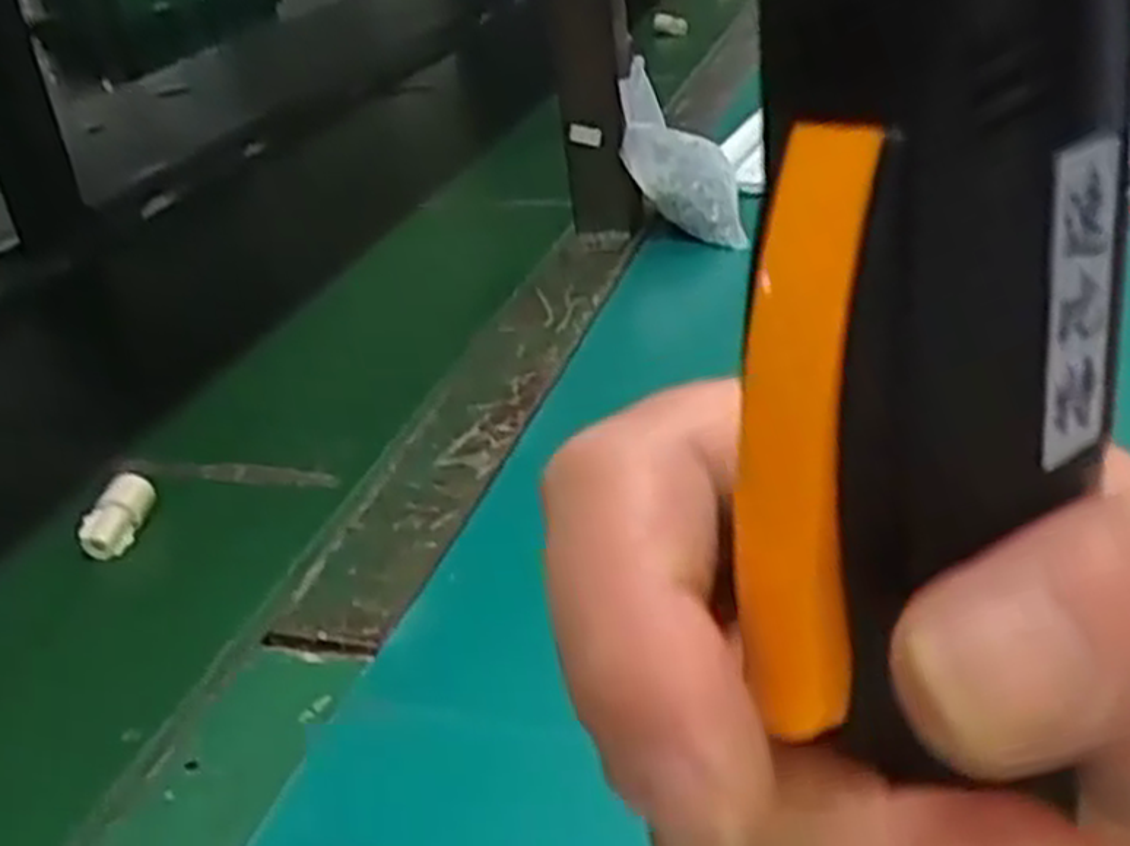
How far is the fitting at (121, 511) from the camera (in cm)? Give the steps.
Opposite edges: (148, 479), (88, 556)
Real size ≈ 4.5 cm
Size in the image = sqrt((148 - 88)^2 + (556 - 479)^2) = 98 px
Focal length ≈ 1170 px
Distance = focal length * real size / size in the image = 1170 * 4.5 / 98 = 53.7 cm
